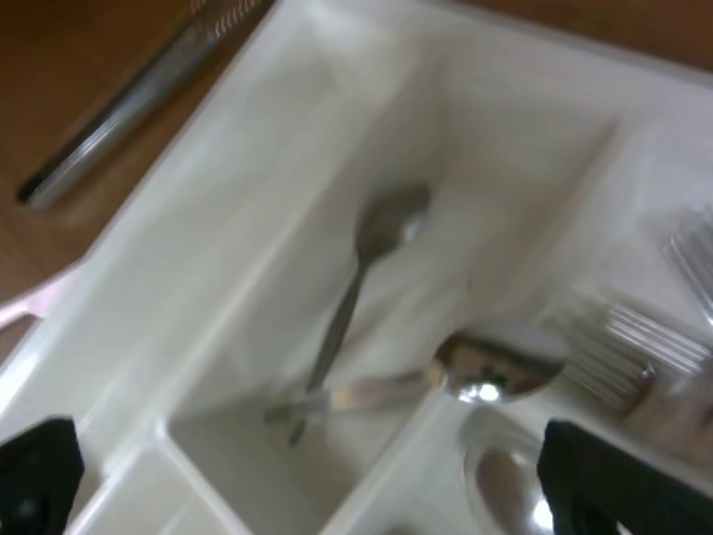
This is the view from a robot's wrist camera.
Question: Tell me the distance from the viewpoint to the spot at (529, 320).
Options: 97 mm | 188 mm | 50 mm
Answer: 188 mm

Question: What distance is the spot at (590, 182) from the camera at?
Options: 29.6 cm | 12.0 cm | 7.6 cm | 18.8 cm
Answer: 18.8 cm

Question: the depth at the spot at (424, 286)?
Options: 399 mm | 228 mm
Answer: 228 mm

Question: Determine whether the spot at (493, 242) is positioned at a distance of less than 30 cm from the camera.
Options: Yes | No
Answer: Yes

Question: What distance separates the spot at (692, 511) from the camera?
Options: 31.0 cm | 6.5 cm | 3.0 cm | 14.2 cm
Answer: 6.5 cm

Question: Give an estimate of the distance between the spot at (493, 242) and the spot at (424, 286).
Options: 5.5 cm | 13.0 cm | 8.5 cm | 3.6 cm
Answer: 3.6 cm

